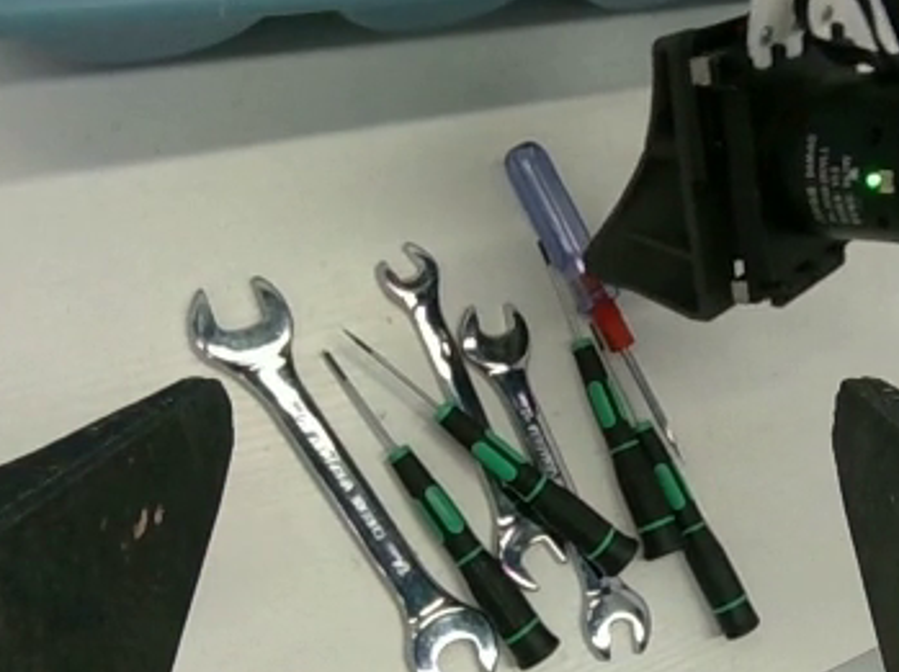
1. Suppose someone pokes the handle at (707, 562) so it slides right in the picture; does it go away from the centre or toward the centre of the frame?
away from the centre
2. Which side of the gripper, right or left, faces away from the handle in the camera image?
left
